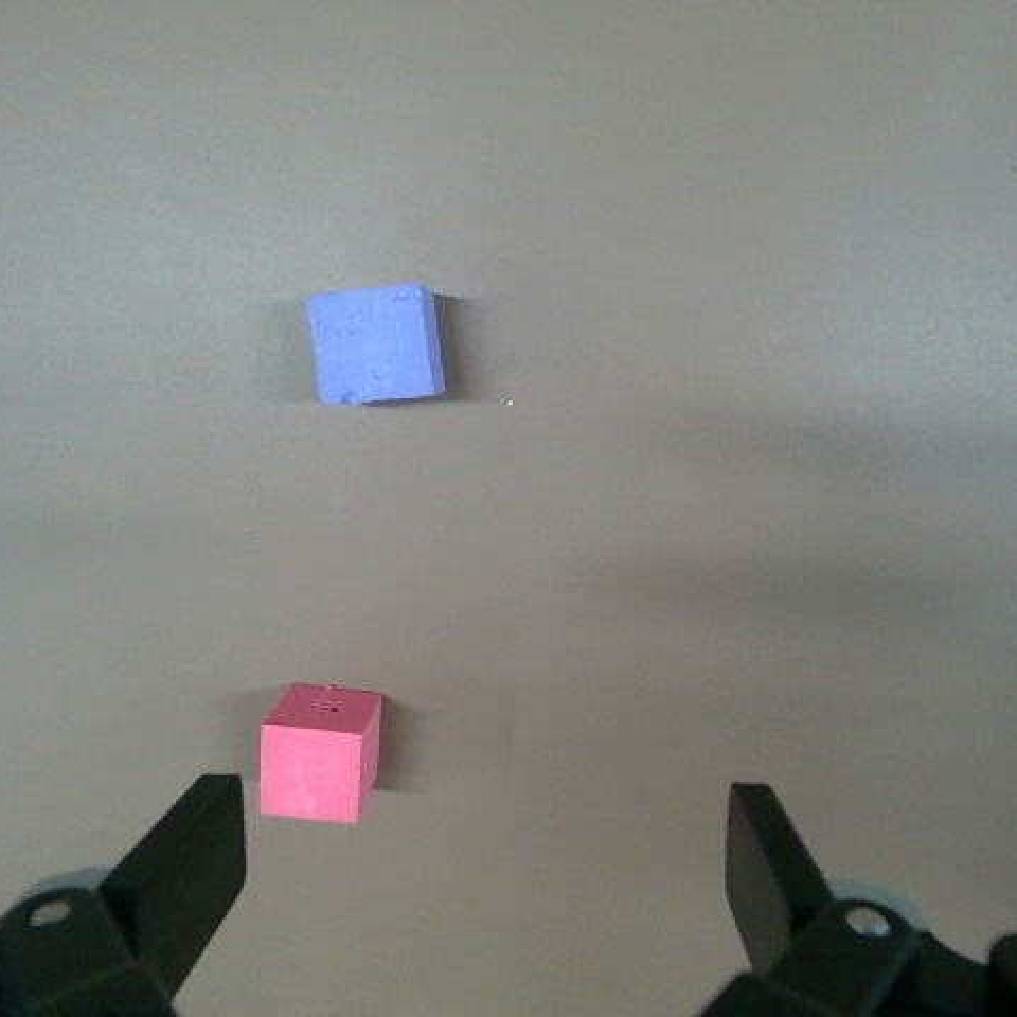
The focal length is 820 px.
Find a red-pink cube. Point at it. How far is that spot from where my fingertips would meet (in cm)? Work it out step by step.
Where the fingertips would meet: at (486, 828), depth ≈ 16.4 cm
Red-pink cube: at (323, 732), depth ≈ 48.3 cm
Forward = object depth - fingertip depth = 48.3 - 16.4 = 31.9 cm
Right of the fingertips ≈ -11.7 cm
Down from the fingertips ≈ 6.4 cm
Total distance = √(forward² + right² + down²) = √(31.9² + (-11.7)² + 6.4²) = 34.6 cm
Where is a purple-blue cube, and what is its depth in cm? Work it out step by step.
Position in the image: (378, 350)
Edges: (316, 352), (436, 338)
Span in pixels = √((436 - 316)² + (352 - 338)²) = 121 px
Actual span ≈ 6.4 cm
Depth = focal length × actual span / span in pixels = 820 × 6.4 / 121 = 43.4 cm
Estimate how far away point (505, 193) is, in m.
0.478
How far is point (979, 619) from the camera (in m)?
0.526
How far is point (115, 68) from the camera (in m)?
0.466
